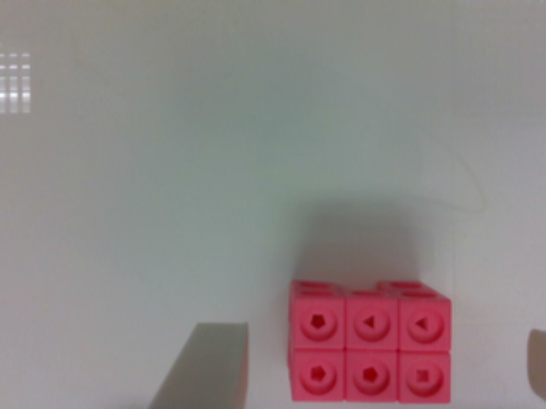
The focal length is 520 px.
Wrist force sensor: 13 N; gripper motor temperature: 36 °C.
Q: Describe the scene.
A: A cluster of pinkish-red plastic cubes with round recesses and small shaped holes sits on a pale, smooth surface. Parts of what look like gripper fingers show at the lower left and right edges. The rest of the surface is mostly bare.
Q: How far off is the spot at (499, 377) from whoever took this picture? [centimeters] Answer in JSON.
A: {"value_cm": 23}
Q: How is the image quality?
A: The image is a little soft and hazy, with a bright grid-like reflection near the upper left edge.
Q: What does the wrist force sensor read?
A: 13 N
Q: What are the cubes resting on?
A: The cubes are resting on a pale, smooth surface.
Q: Which is the more faraway one, the spot at (430, 253) or the pink block near (369, 355)? Answer in JSON.
A: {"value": "spot at (430, 253)"}
Q: the spot at (386, 179) further than 51 centimetres from cam
Answer in JSON.
A: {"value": false}
